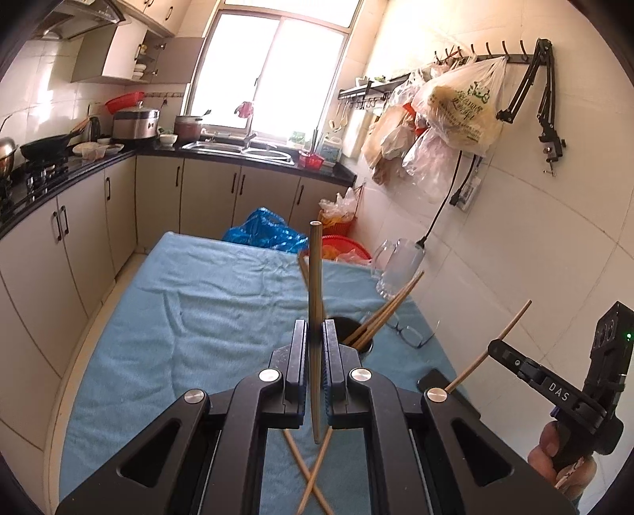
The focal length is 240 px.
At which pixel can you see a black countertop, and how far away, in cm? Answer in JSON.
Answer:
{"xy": [118, 157], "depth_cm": 90.7}

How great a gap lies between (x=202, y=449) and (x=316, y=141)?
6.573ft

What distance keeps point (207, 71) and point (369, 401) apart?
2.233 meters

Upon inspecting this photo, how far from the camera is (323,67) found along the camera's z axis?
1.519m

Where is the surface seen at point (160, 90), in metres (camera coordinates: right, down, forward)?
(-1.224, -1.367, 1.259)

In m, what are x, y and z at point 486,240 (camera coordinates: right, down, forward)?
(0.479, -0.066, 0.562)

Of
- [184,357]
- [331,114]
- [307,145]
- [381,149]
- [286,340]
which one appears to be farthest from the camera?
[307,145]

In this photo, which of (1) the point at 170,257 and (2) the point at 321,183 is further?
(2) the point at 321,183

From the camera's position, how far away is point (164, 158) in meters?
1.175

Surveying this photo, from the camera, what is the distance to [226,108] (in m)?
1.587

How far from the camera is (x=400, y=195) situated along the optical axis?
1002 mm

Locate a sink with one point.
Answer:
[237,147]

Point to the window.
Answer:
(274, 71)

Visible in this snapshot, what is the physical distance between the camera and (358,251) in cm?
109.5

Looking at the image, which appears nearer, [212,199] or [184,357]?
[184,357]

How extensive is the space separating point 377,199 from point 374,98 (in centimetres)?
72.7

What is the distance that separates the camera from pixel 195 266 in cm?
50.6

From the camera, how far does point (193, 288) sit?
0.449 meters

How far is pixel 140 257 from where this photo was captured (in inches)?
57.49

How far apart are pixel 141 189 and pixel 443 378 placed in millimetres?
1773

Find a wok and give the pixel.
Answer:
(43, 144)
